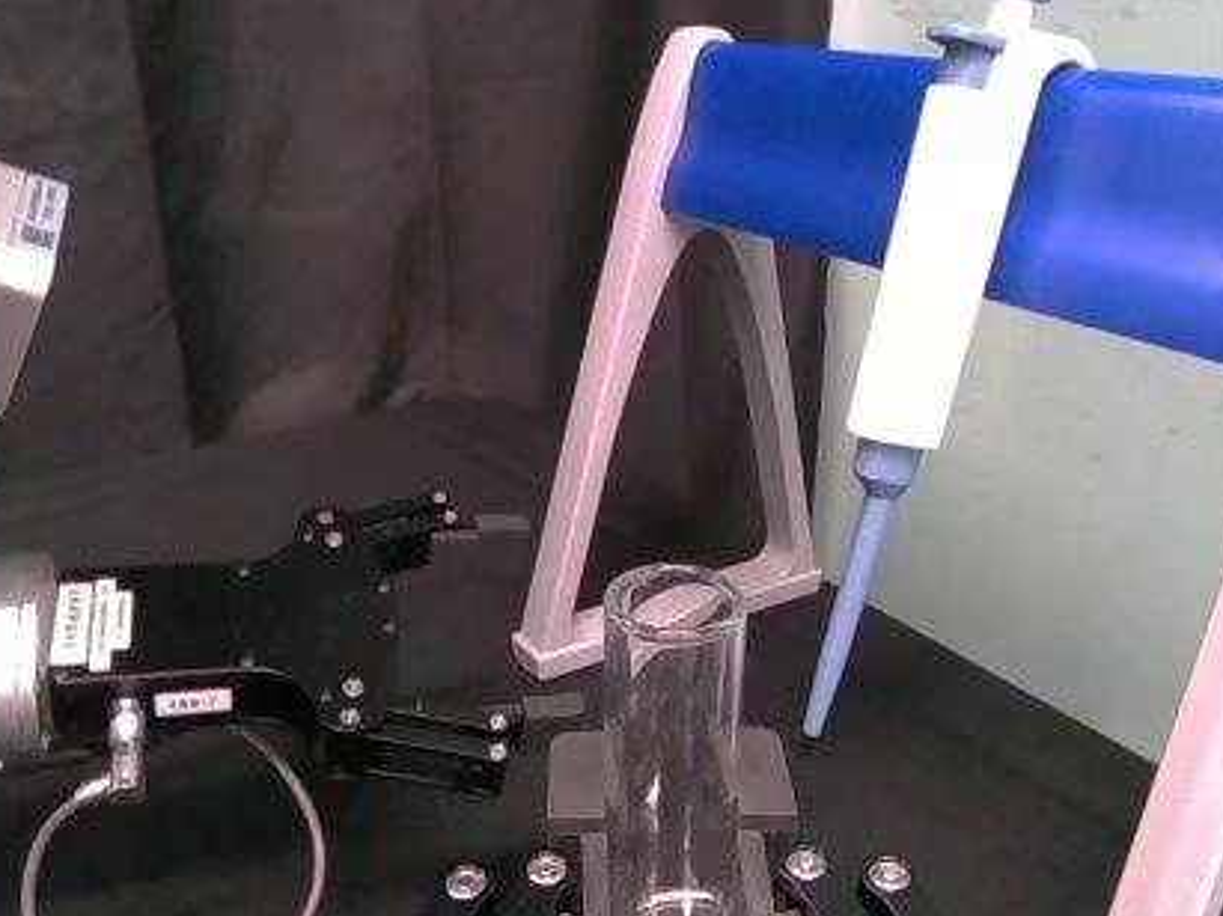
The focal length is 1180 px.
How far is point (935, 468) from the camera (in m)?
0.875
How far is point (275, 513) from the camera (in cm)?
67.3
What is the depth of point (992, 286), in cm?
34.5
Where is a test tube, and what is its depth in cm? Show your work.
Pixel: (668, 860)
Edge pixels: (608, 786), (733, 785)
Span in pixels = √((733 - 608)² + (786 - 785)²) = 125 px
Real span ≈ 1.5 cm
Distance from the camera = focal length × real span / span in pixels = 1180 × 1.5 / 125 = 14.2 cm
